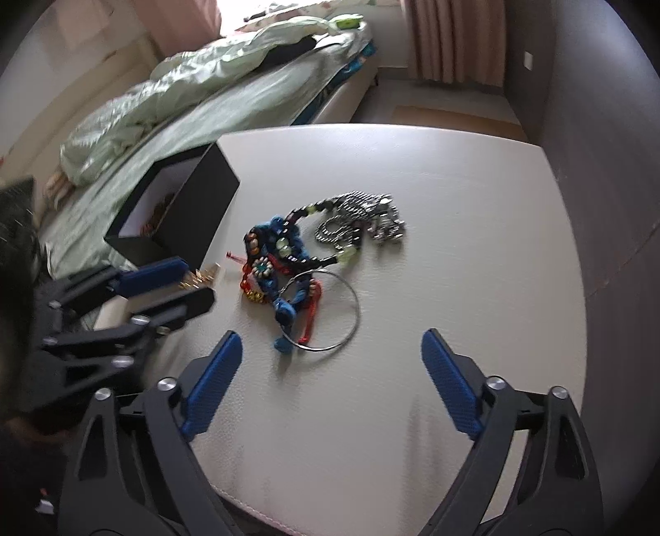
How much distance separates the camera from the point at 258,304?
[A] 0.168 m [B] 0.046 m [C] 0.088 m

[A] 0.168 m

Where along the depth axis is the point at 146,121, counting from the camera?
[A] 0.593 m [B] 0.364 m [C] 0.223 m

[A] 0.593 m

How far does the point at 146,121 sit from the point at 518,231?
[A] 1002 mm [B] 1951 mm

[A] 1002 mm

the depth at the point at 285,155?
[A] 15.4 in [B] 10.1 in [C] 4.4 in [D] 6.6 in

[B] 10.1 in

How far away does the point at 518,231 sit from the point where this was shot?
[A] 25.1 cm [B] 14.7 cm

[B] 14.7 cm

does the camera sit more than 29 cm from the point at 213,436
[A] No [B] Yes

[A] No

